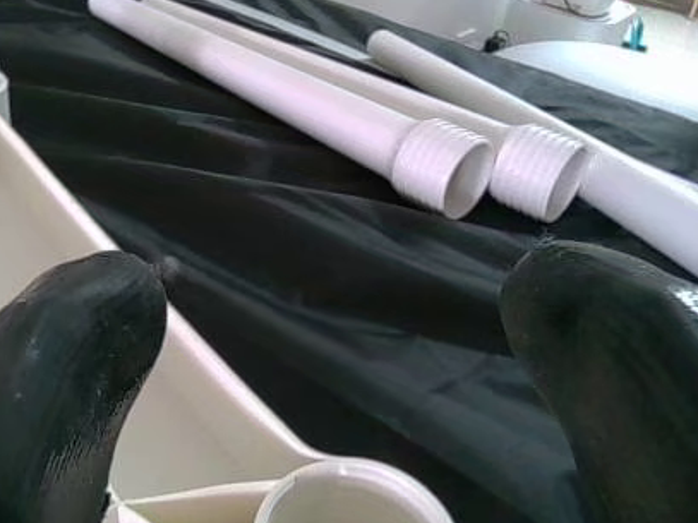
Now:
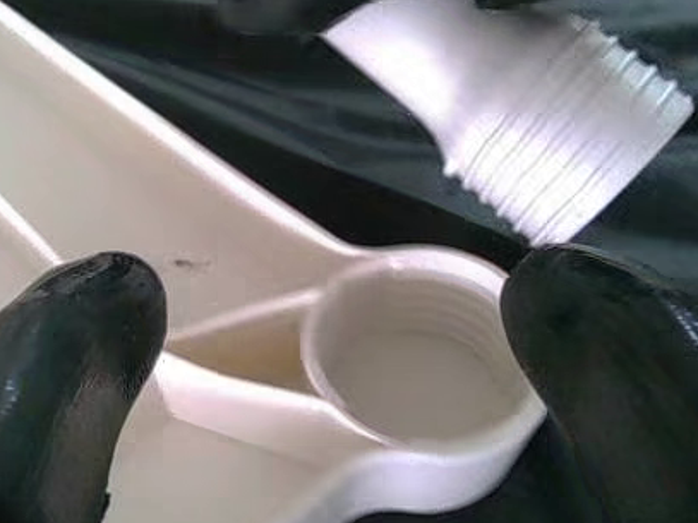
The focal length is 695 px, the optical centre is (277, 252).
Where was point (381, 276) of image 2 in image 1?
[330, 480]
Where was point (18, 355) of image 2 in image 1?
on the gripper
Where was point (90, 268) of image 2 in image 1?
on the gripper
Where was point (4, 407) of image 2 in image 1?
on the gripper
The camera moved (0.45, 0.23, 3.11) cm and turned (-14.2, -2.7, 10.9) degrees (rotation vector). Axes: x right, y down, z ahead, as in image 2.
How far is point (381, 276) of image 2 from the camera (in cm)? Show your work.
Match in image 1: (330, 480)
Lens distortion: small
Corrected for the turn = (330, 480) rotated by (14.2, 2.7, -10.9) degrees = (384, 285)
Shift in y = 285 - 276 = 9 px, too small to triangulate
Depth by eye ~ 14.9 cm
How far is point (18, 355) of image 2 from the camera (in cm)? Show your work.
Match in image 1: it moves with the camera, so can't triangulate
Depth by eye ~ 6.8 cm
